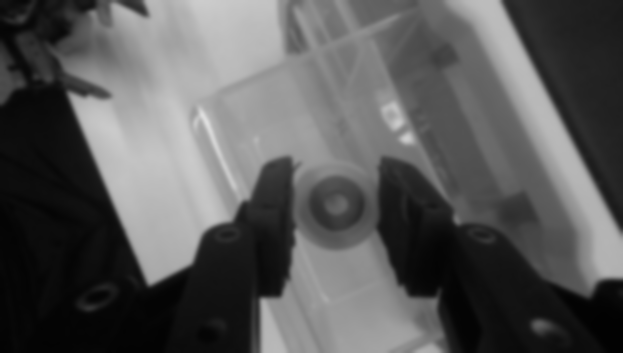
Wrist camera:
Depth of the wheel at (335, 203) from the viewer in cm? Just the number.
9.1
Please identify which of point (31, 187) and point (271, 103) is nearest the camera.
point (271, 103)
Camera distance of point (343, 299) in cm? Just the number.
40.5
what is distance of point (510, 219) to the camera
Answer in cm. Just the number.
20.5
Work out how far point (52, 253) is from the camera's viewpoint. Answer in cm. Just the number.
41.9
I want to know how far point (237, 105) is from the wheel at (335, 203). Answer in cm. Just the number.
7.5
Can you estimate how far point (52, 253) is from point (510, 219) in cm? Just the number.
52.3
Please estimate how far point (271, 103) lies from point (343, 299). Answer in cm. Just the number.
31.7
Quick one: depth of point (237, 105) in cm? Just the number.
14.1
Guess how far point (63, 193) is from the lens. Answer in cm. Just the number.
43.1
